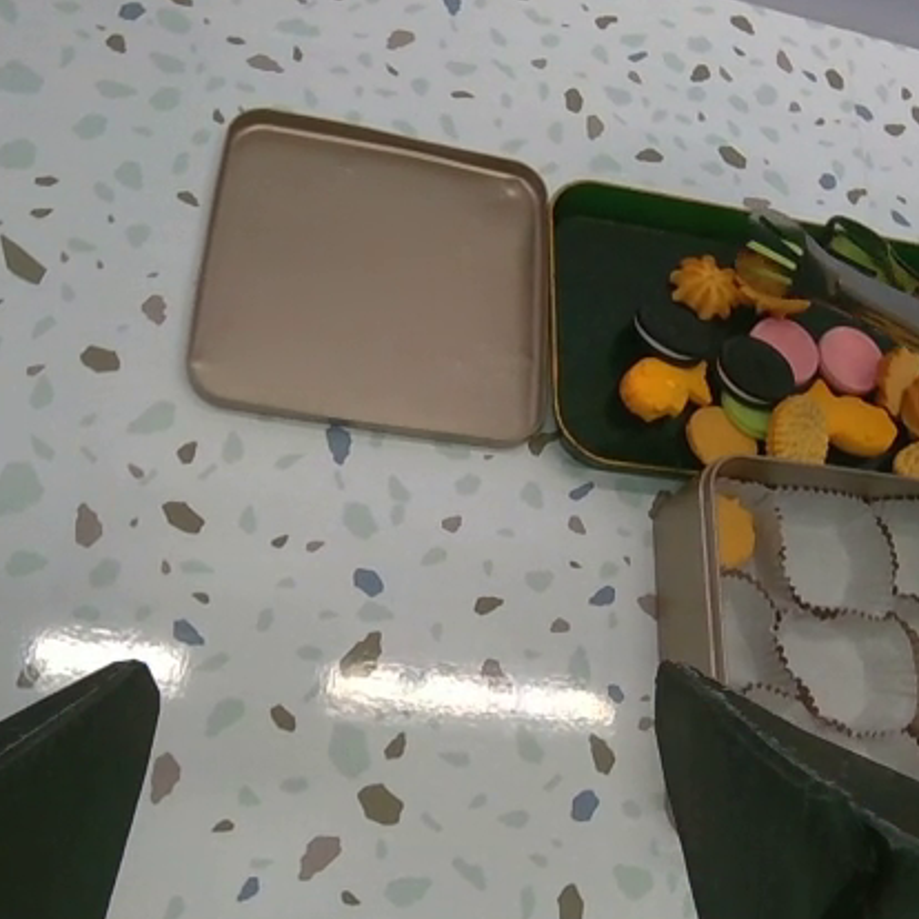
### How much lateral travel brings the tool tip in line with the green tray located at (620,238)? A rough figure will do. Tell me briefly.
Roughly 11 centimetres to the right.

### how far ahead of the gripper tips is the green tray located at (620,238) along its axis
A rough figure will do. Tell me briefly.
That'd be 40 centimetres.

